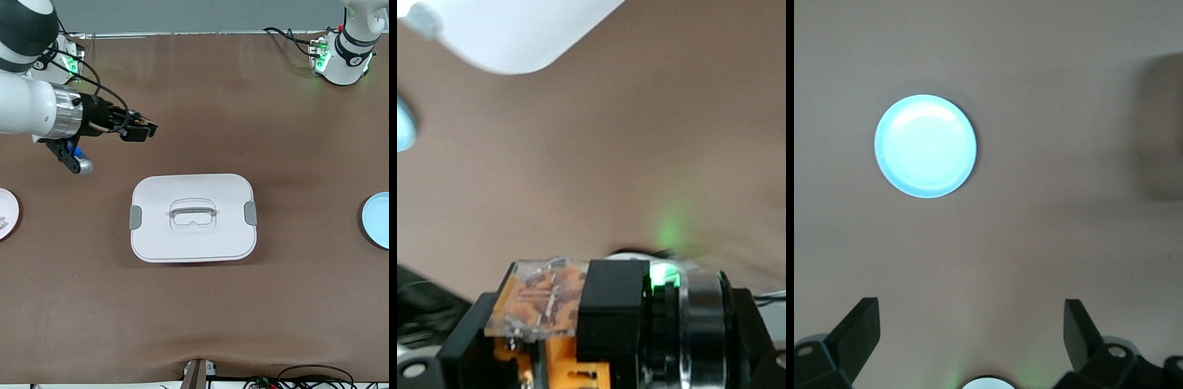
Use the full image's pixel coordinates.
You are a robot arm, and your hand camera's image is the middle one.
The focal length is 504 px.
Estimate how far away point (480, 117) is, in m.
0.767
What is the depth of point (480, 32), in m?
0.429
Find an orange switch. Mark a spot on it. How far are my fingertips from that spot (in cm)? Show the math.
Where the fingertips would meet: pixel (614, 309), depth ≈ 16.4 cm
Orange switch: pixel (562, 373), depth ≈ 12.5 cm
Ahead = object depth − fingertip depth = 12.5 − 16.4 = -3.9 cm
Right of the fingertips ≈ -1.1 cm
Down from the fingertips ≈ 0.3 cm
Total distance = √(ahead² + right² + down²) = √((-3.9)² + (-1.1)² + 0.3²) = 4.1 cm
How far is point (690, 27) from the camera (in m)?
0.560
